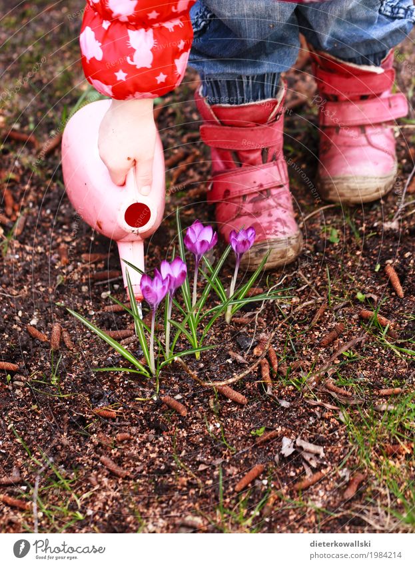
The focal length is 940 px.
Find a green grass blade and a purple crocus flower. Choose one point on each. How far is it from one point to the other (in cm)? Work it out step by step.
Green grass blade: at (138, 321), depth ≈ 84.0 cm
Purple crocus flower: at (153, 300), depth ≈ 80.1 cm
Gap across the image ≈ 2.5 cm
Depth gap = 84.0 - 80.1 = 3.9 cm
Total distance = √(gap across the image² + depth gap²) = √(2.5² + 3.9²) = 4.6 cm
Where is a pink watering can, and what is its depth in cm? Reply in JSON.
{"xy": [106, 196], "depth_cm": 87.2}
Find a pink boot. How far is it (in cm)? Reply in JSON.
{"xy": [252, 177], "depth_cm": 99.4}
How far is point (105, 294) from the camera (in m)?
0.976
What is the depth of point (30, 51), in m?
1.291
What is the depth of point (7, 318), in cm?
95.2
